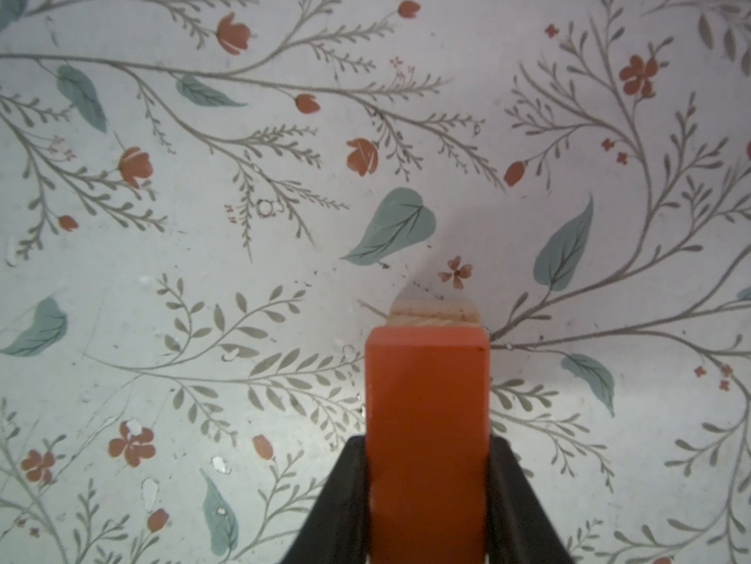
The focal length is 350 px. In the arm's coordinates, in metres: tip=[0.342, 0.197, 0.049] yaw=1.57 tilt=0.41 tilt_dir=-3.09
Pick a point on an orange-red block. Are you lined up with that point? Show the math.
Orange-red block: pixel (427, 387)
Going straight down, the gripper lands at: (424, 458)
Error right in the image ≈ 0.001 m
Error up in the image ≈ 0.023 m
Image right, in the arm's axes = (cos(yaw), sin(yaw)) = (cos(1.57), sin(1.57)) = (0.001, 1.000)
Image up, in the arm's axes = (-sin(yaw), cos(yaw)) = (-1.000, 0.001)
Move = error right × image right + error up × image up = 0.001 × (0.001, 1.000) + 0.023 × (-1.000, 0.001) = (-0.023, 0.001) m
New position = tip + move = (0.342, 0.197) + (-0.023, 0.001) = (0.319, 0.198) m
Distance to move = √((-0.023)² + 0.001²) = 0.023 m
Lined up (within 0.02 m)? 0.023 ≥ 0.02, so no
